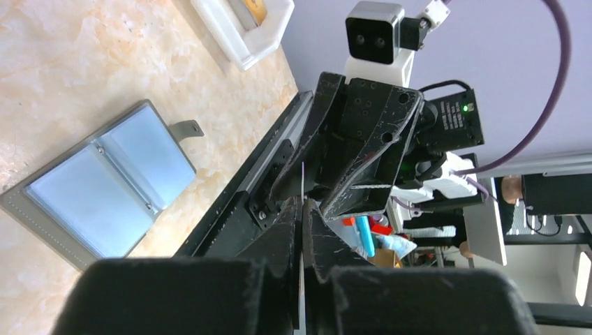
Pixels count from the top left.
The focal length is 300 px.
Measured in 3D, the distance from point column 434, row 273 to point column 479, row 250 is 1235 mm.
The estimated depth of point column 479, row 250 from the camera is 1062 mm.
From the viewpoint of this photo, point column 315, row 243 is 88 mm away.
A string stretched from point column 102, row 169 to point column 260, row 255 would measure 252 mm.
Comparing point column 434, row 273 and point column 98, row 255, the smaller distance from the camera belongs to point column 434, row 273.
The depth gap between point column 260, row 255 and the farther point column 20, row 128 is 148 mm.
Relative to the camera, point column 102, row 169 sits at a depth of 267 mm.
